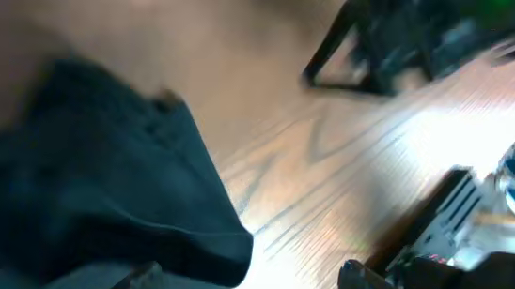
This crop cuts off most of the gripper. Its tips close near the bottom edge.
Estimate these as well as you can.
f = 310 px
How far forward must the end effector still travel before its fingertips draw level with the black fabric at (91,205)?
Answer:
0.14 m
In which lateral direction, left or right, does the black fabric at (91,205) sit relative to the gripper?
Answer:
left
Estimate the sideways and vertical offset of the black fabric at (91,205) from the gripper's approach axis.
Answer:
0.13 m left and 0.07 m down
